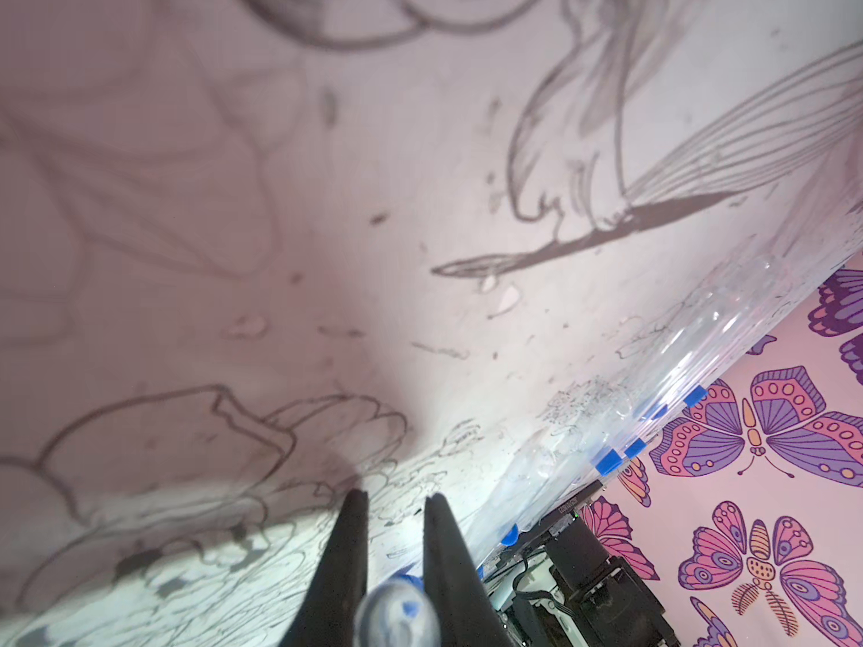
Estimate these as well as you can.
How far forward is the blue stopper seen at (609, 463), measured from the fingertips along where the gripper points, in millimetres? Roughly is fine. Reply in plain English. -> Ignoring sideways offset, the blue stopper seen at (609, 463) is ahead of the fingertips along the gripper's pointing direction by 103 millimetres.
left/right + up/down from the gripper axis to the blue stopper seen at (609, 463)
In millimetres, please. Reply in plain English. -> To line the gripper up with the blue stopper seen at (609, 463) in its own frame, it should move 128 millimetres to the right and 103 millimetres down.
